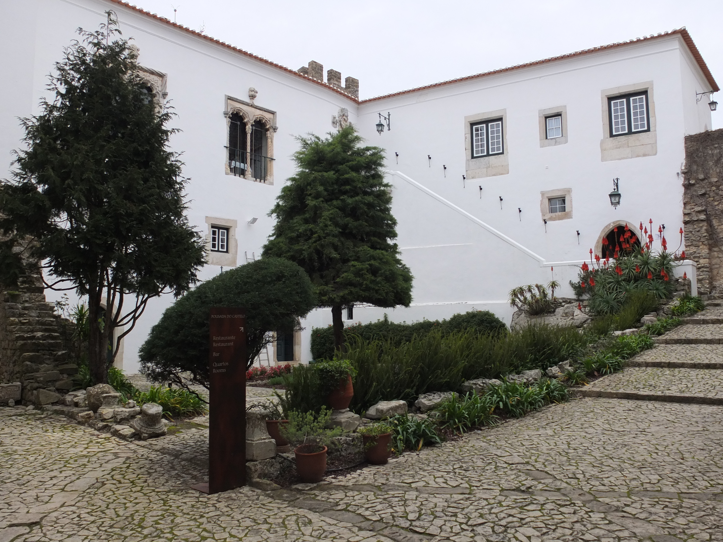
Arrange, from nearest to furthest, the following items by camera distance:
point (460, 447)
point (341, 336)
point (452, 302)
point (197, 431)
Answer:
1. point (460, 447)
2. point (197, 431)
3. point (341, 336)
4. point (452, 302)

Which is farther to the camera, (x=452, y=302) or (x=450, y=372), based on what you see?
(x=452, y=302)

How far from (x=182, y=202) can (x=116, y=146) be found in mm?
1090

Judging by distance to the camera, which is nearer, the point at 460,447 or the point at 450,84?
the point at 460,447

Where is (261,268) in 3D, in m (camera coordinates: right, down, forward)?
(-1.14, -0.03, 6.60)

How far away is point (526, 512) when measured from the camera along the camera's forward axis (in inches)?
148

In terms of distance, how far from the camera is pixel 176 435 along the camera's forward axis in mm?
6654

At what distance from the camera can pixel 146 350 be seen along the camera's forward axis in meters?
6.26

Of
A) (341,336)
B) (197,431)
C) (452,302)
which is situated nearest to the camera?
(197,431)

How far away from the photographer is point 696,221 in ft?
48.0

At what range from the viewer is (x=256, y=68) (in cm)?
1667

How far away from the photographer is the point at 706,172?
14584 mm

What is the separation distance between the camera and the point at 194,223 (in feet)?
48.6

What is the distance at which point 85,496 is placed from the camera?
4446mm

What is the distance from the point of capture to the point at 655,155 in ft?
50.0

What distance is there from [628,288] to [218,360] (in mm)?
11000

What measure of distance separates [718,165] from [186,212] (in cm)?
1358

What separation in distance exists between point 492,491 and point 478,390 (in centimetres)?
308

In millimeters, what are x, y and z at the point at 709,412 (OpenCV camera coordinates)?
(3900, 1582, 6318)

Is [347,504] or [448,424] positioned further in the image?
[448,424]

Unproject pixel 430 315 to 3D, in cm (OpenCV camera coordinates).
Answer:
(185, 120, 1539)

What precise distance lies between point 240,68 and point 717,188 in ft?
43.3

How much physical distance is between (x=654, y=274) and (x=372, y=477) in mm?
10952
